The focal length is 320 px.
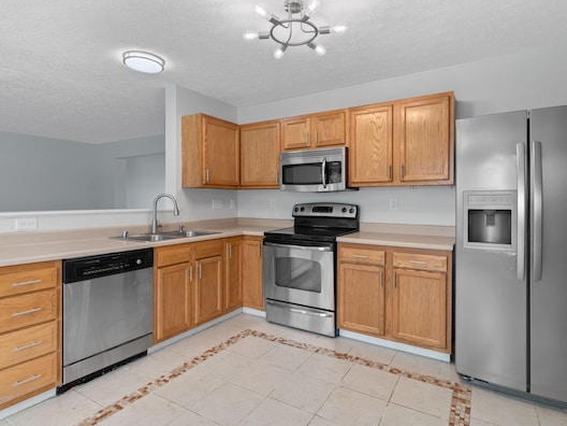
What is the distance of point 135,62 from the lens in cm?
277

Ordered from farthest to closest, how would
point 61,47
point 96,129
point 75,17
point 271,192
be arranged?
point 96,129
point 271,192
point 61,47
point 75,17

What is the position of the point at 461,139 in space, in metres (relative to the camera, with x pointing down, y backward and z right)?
(-0.49, -2.10, 1.20)

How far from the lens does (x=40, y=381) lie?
79.8 inches

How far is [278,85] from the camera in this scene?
3449 millimetres

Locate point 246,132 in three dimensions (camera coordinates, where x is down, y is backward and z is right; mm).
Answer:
(-944, -3833, -429)

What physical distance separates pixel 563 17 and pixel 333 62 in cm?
164

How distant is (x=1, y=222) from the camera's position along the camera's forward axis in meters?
2.41

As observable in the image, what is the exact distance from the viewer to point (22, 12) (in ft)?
7.11

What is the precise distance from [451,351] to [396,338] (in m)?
0.41

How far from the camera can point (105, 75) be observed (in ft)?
11.0

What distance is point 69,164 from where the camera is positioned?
6.97 meters

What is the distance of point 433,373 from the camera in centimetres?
227

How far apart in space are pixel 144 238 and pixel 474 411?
291cm

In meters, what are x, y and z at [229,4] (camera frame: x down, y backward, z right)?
(-1.29, -2.03, -0.33)

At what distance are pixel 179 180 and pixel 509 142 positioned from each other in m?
2.99

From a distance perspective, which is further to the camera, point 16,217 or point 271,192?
point 271,192

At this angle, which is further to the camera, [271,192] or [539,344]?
[271,192]

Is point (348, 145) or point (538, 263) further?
point (348, 145)

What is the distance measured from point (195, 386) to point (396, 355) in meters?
1.56

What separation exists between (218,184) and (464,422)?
2.95 meters

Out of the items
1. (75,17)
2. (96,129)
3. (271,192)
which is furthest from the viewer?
(96,129)

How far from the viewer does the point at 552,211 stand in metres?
1.81
